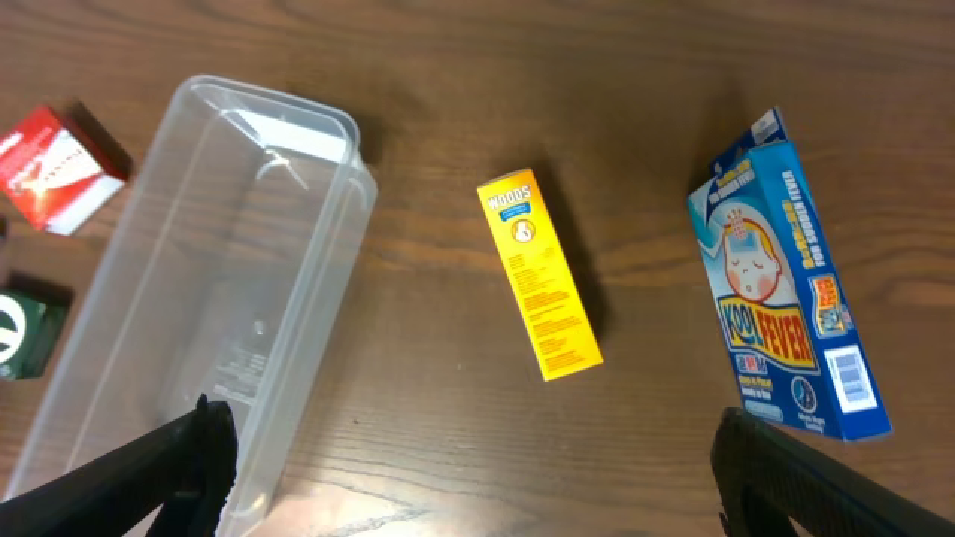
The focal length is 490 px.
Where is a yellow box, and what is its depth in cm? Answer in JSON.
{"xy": [518, 218], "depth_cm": 33.4}
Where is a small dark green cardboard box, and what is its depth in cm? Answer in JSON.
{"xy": [32, 319], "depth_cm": 37.9}
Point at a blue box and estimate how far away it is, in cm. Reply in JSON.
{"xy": [797, 352], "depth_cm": 28.6}
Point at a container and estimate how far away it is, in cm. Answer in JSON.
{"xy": [206, 319], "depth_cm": 39.6}
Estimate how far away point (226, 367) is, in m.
0.389
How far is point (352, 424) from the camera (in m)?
0.376
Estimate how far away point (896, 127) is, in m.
0.383
